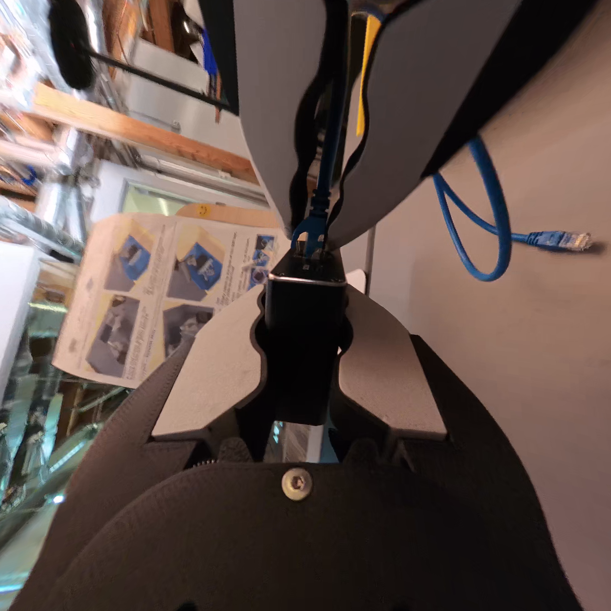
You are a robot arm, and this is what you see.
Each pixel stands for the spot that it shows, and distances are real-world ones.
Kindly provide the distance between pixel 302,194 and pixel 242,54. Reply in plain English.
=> Roughly 4.7 cm in a straight line.
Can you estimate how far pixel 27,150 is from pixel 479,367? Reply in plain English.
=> 372.6 cm or so.
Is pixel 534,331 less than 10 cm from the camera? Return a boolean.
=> False
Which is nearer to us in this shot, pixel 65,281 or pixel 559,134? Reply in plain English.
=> The closer one is pixel 559,134.
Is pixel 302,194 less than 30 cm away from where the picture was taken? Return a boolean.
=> True
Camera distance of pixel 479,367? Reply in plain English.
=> The camera is 25.0 cm from pixel 479,367.
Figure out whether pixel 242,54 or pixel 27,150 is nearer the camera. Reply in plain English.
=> Pixel 242,54 is closer.
